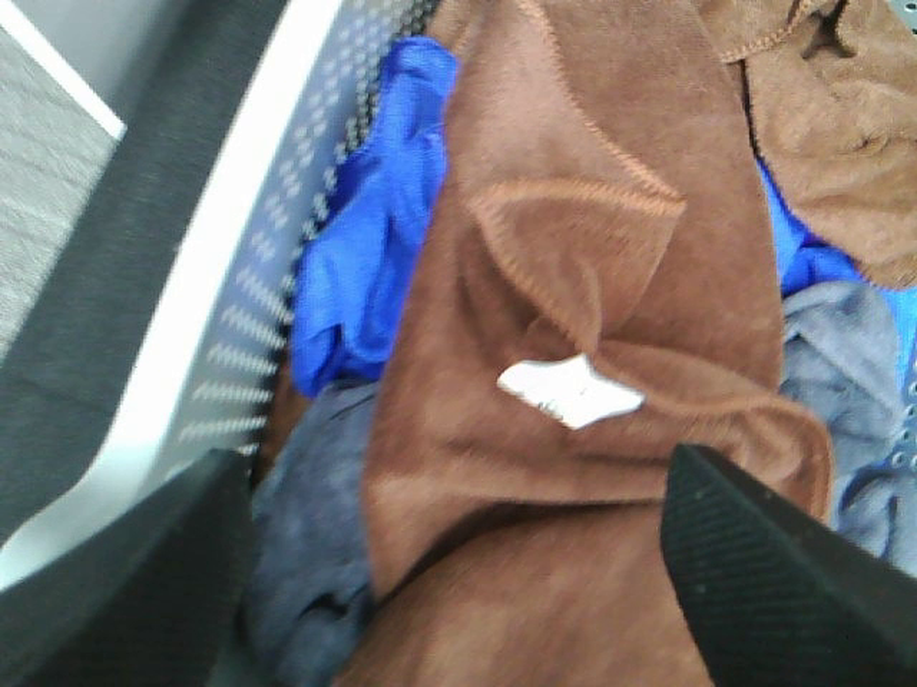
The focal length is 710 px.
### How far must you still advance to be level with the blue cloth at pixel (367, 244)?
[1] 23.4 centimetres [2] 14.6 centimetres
2

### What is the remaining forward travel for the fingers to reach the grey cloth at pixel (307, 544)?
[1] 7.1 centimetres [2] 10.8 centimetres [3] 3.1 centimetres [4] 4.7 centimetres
2

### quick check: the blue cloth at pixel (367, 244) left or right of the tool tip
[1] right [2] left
2

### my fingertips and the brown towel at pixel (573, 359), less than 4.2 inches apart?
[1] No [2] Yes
2

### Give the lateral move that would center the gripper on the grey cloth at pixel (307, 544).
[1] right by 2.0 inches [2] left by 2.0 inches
2

